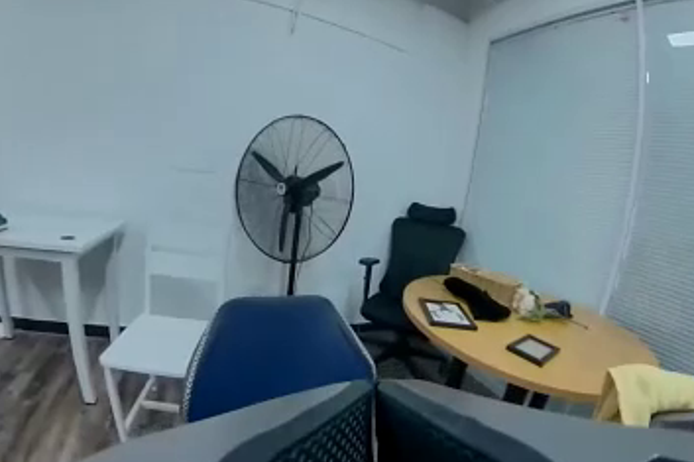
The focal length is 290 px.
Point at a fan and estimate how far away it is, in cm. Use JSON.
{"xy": [293, 181], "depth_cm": 147.2}
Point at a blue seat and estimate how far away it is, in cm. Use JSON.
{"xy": [262, 350], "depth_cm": 59.1}
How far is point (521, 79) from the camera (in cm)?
164.8
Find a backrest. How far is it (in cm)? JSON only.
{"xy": [429, 240], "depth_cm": 201.5}
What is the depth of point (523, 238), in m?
1.611
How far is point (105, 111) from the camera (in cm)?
120.6
